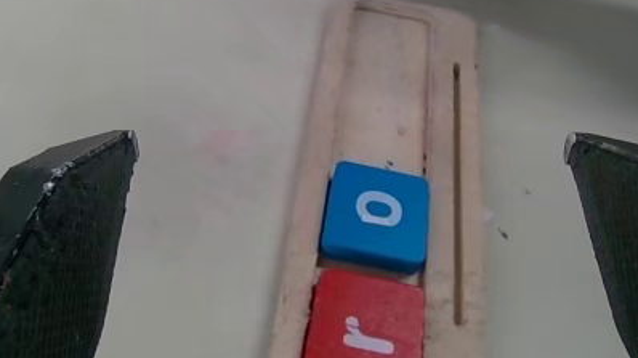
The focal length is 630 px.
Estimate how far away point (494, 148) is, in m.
0.211
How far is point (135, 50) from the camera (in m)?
0.213
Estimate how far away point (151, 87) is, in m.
0.204
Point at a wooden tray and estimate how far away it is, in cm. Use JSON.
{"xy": [393, 105], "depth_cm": 21.5}
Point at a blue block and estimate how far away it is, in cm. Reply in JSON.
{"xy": [379, 209], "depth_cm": 18.1}
